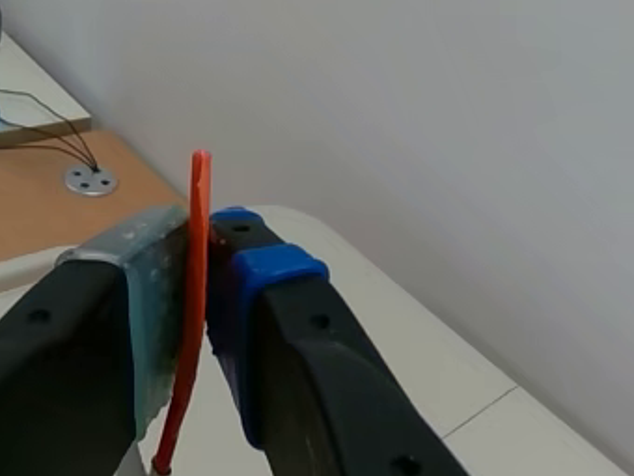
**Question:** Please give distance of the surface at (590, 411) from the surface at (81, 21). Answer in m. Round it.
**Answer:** 0.89 metres.

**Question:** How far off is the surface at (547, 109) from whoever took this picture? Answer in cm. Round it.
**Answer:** 63 centimetres.

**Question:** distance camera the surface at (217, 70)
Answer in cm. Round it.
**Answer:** 91 centimetres.

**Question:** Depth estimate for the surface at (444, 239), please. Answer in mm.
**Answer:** 744 millimetres.

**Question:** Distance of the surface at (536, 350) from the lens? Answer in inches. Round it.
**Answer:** 28 inches.

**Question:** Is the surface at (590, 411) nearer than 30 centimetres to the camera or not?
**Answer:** No.

